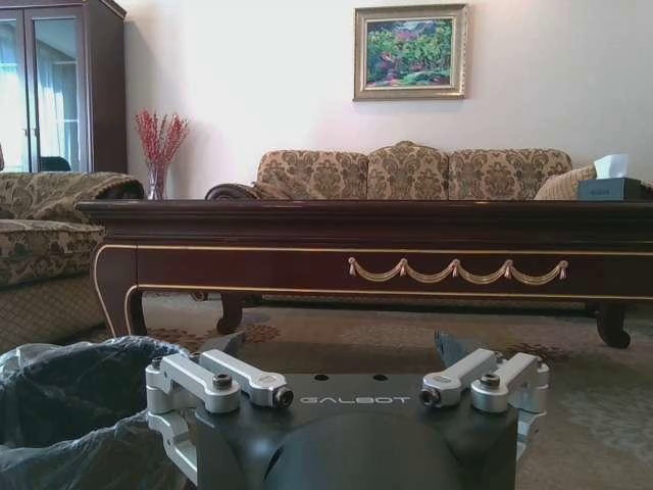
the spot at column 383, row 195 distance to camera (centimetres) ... 252
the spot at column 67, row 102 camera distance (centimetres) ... 278
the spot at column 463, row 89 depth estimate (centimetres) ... 278
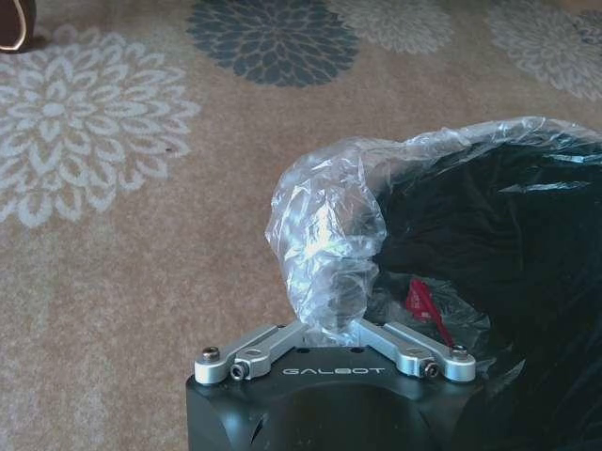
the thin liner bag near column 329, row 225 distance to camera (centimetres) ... 15
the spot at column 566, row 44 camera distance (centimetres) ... 102
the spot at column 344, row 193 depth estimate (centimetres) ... 16
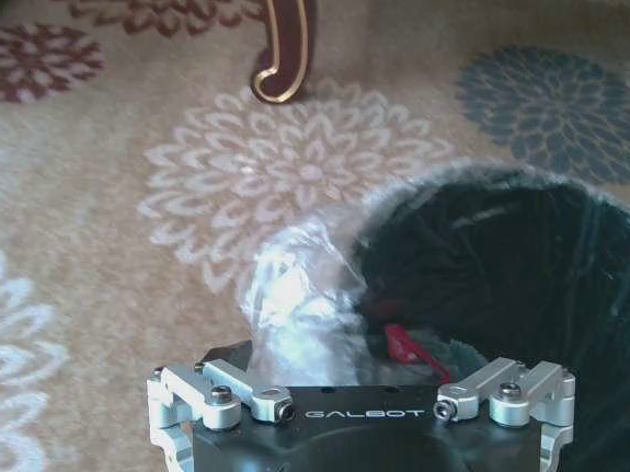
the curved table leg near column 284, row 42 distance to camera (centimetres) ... 61
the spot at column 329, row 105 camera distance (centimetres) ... 69
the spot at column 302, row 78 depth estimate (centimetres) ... 65
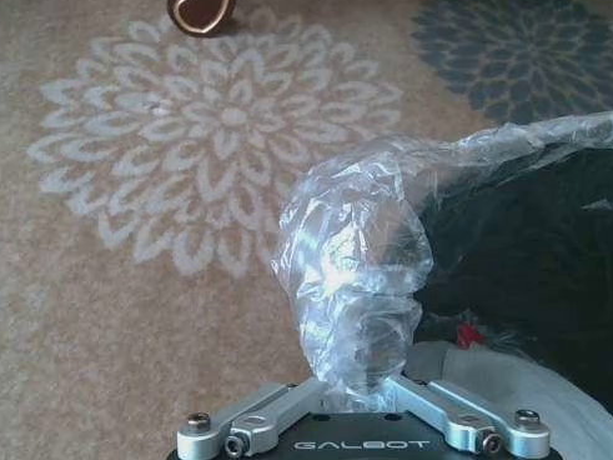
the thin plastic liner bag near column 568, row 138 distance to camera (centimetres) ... 19
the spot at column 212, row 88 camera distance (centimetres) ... 63
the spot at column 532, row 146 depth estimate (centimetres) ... 18
